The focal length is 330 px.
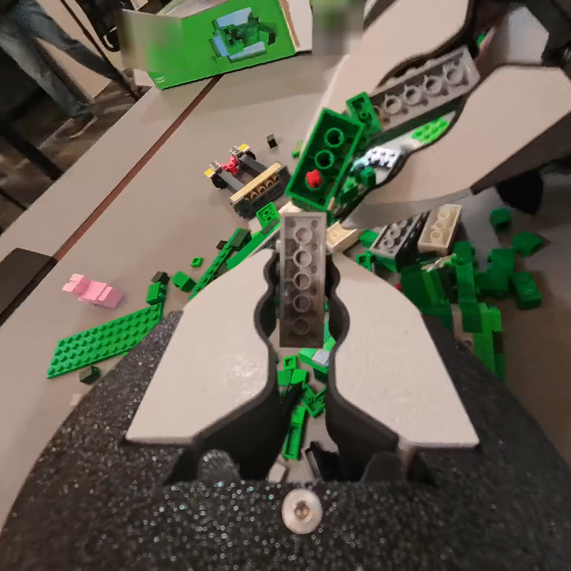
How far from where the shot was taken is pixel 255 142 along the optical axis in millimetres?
344

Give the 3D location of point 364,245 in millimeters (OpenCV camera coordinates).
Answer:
(52, -27, 213)

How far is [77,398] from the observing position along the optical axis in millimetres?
232

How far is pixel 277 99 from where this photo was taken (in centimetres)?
38.1

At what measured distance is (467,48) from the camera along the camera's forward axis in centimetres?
12.6

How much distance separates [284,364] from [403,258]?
0.092m

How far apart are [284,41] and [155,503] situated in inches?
19.66

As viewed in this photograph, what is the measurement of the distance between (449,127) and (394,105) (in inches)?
0.89

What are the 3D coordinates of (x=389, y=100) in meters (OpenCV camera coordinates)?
(0.041, -0.072, 0.126)

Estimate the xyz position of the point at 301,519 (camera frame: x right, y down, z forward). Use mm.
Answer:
(3, 37, 54)

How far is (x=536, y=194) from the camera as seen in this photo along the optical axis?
17.5cm

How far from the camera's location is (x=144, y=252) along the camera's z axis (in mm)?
308

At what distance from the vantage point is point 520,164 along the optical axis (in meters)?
0.112

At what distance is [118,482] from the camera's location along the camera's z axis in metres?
0.058

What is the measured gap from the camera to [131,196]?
38.2cm

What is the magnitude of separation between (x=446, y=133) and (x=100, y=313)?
278mm
